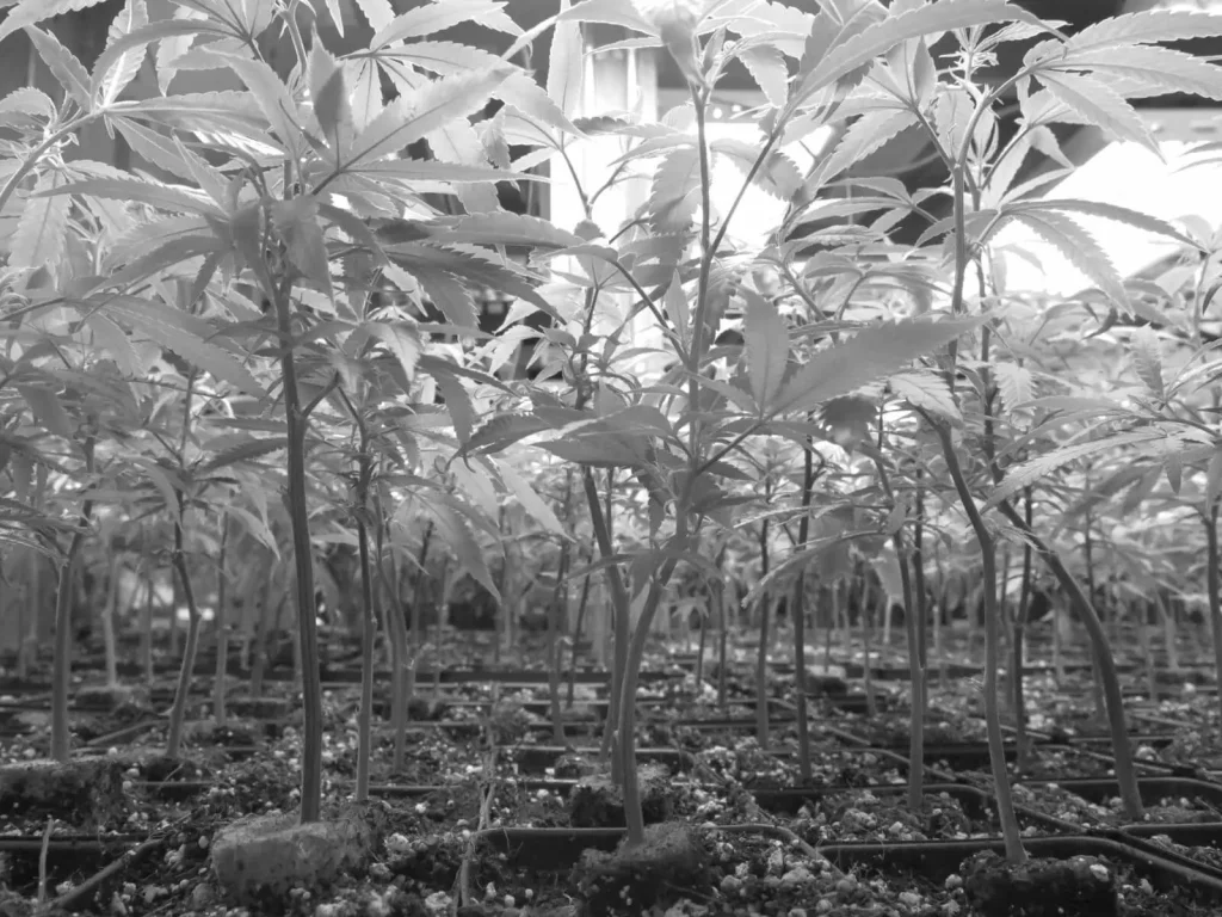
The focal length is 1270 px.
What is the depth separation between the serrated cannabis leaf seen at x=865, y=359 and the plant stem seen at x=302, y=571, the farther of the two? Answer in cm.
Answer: 4.9
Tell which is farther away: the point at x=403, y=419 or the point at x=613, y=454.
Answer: point at x=403, y=419
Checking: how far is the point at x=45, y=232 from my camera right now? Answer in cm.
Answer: 35.9
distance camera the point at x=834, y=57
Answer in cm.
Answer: 30.0
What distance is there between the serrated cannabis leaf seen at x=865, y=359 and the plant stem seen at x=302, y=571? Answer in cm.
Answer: 16.2
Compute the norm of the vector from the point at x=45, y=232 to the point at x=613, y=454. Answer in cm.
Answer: 17.5
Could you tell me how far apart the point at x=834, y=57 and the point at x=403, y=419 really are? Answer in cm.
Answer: 18.0
